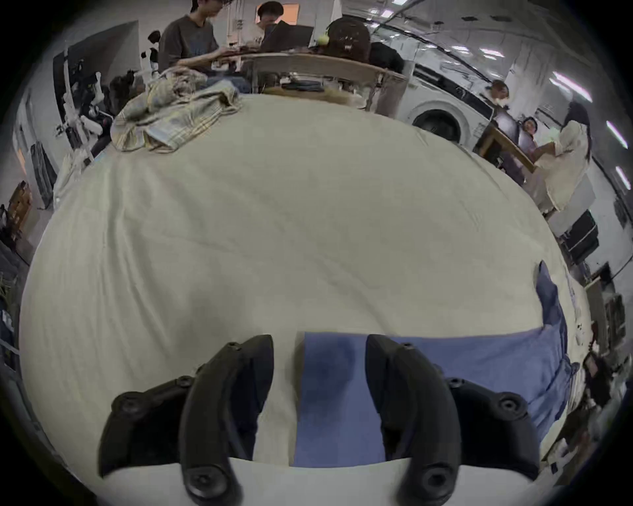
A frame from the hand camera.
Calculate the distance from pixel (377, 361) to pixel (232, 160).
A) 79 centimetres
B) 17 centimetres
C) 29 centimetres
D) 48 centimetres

C

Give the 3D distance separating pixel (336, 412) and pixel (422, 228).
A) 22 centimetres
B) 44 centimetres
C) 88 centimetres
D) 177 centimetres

A

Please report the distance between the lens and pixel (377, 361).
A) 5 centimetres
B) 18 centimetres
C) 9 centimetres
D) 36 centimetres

C

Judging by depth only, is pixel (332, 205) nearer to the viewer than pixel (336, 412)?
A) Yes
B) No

B

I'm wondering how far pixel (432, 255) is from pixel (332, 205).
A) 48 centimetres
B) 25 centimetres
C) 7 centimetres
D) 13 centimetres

D

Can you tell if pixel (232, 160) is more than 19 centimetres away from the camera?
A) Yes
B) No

A

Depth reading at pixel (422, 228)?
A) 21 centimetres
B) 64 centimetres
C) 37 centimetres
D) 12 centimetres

A

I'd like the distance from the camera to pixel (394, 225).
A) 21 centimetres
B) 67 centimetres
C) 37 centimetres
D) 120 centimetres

A

